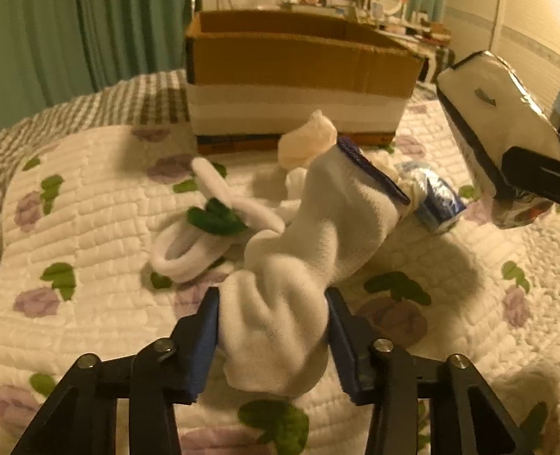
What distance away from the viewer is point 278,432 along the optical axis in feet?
0.338

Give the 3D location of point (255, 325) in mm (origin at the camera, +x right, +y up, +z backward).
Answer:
(-10, -38, -99)

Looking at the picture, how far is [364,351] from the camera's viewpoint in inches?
2.93

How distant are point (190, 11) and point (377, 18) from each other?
4.726 ft

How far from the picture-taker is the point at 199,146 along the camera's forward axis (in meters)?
0.224

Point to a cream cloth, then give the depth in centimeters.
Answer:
[309, 139], 17.9 centimeters

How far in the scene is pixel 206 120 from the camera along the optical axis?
0.655 feet

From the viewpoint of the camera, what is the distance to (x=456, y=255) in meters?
0.189

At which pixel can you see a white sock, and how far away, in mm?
(317, 239), 109 mm

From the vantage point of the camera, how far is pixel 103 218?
0.176 meters

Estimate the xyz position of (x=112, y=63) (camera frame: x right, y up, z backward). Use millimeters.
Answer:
(-1235, 1226, -1414)

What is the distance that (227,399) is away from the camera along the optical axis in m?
0.109

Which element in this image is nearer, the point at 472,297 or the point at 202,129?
the point at 472,297

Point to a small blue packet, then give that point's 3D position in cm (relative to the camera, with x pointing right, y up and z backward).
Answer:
(438, 200), at (14.0, 2.4, -20.5)

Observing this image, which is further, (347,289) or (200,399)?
(347,289)

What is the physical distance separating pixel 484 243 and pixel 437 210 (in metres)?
0.065

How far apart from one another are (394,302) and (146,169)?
22.1 cm

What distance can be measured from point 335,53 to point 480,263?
8.25 inches

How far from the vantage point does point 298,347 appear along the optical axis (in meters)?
0.096

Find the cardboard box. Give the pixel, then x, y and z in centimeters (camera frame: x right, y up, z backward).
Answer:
[296, 80], at (1.3, 11.5, -18.5)

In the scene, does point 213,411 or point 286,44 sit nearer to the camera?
point 213,411
